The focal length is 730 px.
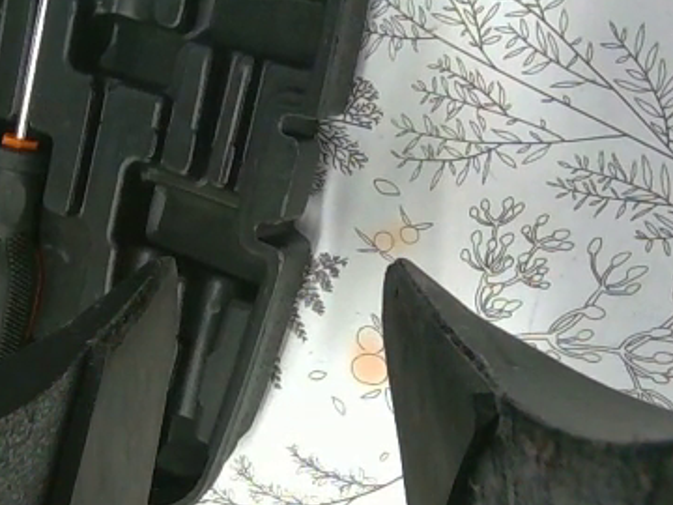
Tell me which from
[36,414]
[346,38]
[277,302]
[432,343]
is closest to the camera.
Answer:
[36,414]

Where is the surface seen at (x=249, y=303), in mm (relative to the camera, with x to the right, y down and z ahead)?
(-28, 16, 238)

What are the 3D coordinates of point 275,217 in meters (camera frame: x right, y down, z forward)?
(-0.018, -0.010, 0.216)

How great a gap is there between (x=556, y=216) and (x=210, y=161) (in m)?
0.107

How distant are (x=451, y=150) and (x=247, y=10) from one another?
81mm

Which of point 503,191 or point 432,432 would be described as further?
point 503,191

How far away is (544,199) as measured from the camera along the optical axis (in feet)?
0.722

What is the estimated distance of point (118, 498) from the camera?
0.333 ft

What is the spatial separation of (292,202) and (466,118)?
0.059 meters

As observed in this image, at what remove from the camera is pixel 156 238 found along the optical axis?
25.8 centimetres

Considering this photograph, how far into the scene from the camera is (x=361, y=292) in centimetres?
24.6

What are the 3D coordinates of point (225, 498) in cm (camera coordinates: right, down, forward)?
(-4.2, 9.1, 27.9)

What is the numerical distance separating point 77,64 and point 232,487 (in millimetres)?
164

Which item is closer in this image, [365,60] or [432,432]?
[432,432]

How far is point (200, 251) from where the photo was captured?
0.253 m

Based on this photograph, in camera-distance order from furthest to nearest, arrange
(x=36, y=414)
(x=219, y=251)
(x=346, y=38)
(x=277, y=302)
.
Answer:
(x=219, y=251) > (x=277, y=302) > (x=346, y=38) > (x=36, y=414)

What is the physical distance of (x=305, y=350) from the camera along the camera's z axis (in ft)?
0.843

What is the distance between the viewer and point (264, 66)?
223mm

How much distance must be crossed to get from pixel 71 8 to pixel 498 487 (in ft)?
0.747

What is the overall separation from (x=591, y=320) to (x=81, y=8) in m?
0.196

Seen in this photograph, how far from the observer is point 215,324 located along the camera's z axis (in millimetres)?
243

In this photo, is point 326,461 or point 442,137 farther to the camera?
point 326,461

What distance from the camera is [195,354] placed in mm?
248
